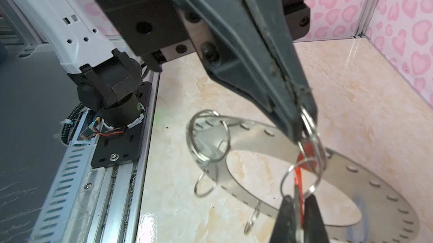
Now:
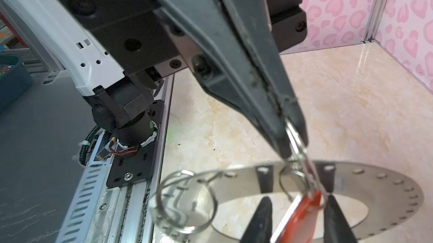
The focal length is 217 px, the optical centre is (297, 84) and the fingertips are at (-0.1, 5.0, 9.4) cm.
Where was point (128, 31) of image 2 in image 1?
[140, 13]
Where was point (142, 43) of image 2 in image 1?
[153, 27]
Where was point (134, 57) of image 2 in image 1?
[143, 40]
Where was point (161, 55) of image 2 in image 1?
[169, 40]
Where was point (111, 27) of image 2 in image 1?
[125, 9]
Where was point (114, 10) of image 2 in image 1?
out of view
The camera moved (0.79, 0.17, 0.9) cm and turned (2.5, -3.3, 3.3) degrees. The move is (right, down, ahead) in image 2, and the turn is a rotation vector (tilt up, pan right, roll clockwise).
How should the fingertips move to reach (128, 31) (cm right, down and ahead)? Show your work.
Same point in image 1: (140, 13)
Lens distortion: small
Corrected for the turn = (140, 13) rotated by (-2.5, 3.3, -3.3) degrees = (157, 34)
Parallax in x = 157 - 128 = 29 px
Pixels from centre = 157 - 297 = -140 px
Depth = (focal length × move right - pixels from centre × move ahead) / parallax = (217 × 0.79 - (-140) × 0.9) / 29 = (171.43 - (-126)) / 29 = 297.43 / 29 = 10.3 cm
Right of the camera = (x - centre x) × depth / focal length = (128 - 297) × 10.3 / 217 = -8.0 cm
Down from the camera = (y - centre y) × depth / focal length = (31 - 84) × 10.3 / 217 = -2.5 cm
Offset = (right, down, depth) - fingertips = (-8.0, -2.5, 10.3) - (-0.1, 5.0, 9.4) = (-7.9, -7.5, 0.9) cm
Would closing now pinch that exact spot? no
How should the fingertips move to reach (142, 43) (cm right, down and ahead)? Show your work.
Same point in image 1: (153, 27)
Lens distortion: small
Corrected for the turn = (153, 27) rotated by (-2.5, 3.3, -3.3) degrees = (169, 46)
Parallax in x = 169 - 142 = 27 px
Pixels from centre = 169 - 297 = -128 px
Depth = (focal length × move right - pixels from centre × move ahead) / parallax = (217 × 0.79 - (-128) × 0.9) / 27 = (171.43 - (-115.2)) / 27 = 286.63 / 27 = 10.6 cm
Right of the camera = (x - centre x) × depth / focal length = (142 - 297) × 10.6 / 217 = -7.6 cm
Down from the camera = (y - centre y) × depth / focal length = (43 - 84) × 10.6 / 217 = -2.0 cm
Offset = (right, down, depth) - fingertips = (-7.6, -2.0, 10.6) - (-0.1, 5.0, 9.4) = (-7.5, -7.0, 1.2) cm
Would closing now pinch that exact spot? no
